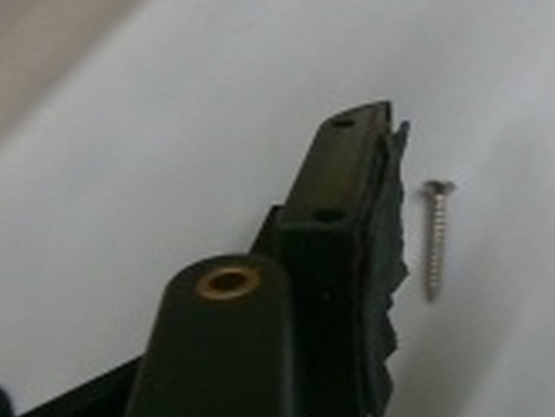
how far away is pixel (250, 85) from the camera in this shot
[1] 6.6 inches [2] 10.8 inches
1

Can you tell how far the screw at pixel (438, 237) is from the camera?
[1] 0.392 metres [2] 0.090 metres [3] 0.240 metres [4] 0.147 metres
4

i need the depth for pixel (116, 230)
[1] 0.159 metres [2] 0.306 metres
1

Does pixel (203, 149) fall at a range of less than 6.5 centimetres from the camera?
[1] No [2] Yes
1

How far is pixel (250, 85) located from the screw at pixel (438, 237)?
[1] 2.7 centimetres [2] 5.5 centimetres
2

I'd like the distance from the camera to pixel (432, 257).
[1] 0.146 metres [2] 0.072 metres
1

